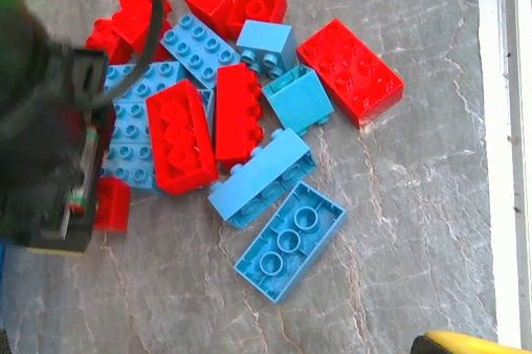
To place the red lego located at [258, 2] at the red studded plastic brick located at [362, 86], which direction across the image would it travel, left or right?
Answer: right
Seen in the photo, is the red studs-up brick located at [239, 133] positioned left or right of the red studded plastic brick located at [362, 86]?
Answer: left
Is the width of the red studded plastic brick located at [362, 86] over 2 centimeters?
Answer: yes
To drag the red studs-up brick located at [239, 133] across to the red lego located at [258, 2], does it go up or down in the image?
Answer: up
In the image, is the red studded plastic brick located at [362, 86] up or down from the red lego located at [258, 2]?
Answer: down
